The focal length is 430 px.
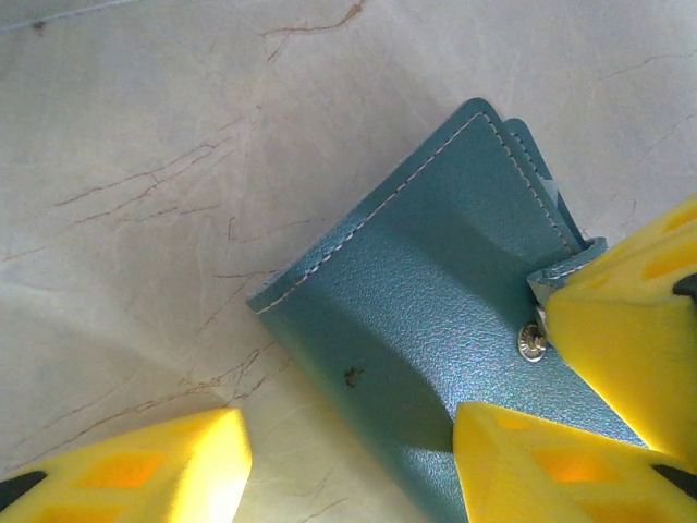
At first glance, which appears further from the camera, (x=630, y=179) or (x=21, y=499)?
(x=630, y=179)

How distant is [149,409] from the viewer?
86 millimetres

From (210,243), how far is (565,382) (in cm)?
9.0

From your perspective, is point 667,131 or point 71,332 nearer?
point 71,332

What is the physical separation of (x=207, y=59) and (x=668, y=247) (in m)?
0.09

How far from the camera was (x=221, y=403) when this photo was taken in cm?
9.1

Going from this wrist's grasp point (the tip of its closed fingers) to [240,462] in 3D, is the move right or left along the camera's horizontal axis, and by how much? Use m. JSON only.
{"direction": "left", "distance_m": 0.023}

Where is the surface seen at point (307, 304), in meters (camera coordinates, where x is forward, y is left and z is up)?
(0.084, 0.007, -0.008)

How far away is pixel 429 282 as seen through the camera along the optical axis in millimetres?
92

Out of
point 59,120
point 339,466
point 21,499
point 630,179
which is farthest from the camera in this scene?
point 630,179

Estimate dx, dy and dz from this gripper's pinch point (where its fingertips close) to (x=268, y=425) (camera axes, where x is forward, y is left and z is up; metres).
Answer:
(0.002, 0.017, -0.001)

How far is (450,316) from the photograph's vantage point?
0.309 feet

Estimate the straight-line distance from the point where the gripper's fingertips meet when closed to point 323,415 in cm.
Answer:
0.8

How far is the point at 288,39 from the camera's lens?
9.3 centimetres

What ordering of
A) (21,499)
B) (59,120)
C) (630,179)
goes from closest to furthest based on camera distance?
(21,499)
(59,120)
(630,179)

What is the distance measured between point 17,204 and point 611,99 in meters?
0.15

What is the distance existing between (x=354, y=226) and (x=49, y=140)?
0.193 ft

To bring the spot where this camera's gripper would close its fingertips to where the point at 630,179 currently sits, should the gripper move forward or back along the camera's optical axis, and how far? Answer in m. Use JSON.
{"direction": "forward", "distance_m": 0.040}

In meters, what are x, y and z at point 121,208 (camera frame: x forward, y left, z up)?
(0.083, 0.043, 0.011)

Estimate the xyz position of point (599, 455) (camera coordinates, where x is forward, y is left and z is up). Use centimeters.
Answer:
(6.6, -4.0, -3.0)

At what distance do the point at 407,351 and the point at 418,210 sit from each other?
3.0 cm

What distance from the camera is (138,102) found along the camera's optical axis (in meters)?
0.08

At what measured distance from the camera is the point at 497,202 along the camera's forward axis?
94 millimetres

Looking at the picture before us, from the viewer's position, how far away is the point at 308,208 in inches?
3.78

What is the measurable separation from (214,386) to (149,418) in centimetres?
1.4

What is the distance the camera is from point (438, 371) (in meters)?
0.09

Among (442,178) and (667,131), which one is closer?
(442,178)
